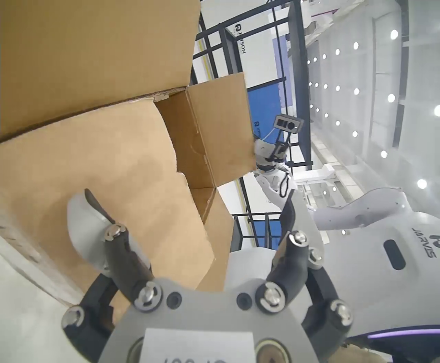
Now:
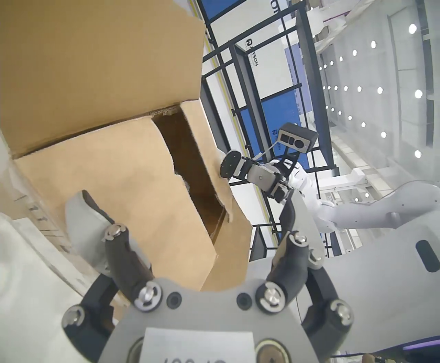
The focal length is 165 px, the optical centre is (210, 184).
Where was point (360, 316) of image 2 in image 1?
hidden
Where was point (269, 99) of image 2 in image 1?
[255, 89]
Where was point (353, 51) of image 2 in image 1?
[336, 50]
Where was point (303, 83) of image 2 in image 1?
[287, 77]
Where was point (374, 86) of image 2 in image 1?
[351, 86]
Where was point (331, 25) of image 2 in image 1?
[319, 21]
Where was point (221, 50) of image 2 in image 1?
[209, 33]
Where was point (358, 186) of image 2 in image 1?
[327, 181]
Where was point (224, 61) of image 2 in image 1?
[212, 45]
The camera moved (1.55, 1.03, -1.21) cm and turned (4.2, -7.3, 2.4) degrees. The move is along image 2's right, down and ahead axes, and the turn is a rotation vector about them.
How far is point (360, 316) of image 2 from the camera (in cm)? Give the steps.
Same point in image 1: hidden, so can't triangulate
Depth by eye ≈ 28.9 cm
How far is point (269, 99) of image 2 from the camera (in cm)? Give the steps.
Same point in image 1: (255, 89)
Lens distortion: small
Corrected for the turn = (255, 89) rotated by (-4.2, 7.3, -2.4) degrees = (272, 99)
Parallax in x = 272 − 269 = 3 px, too small to triangulate
Depth by eye ≈ 266.5 cm
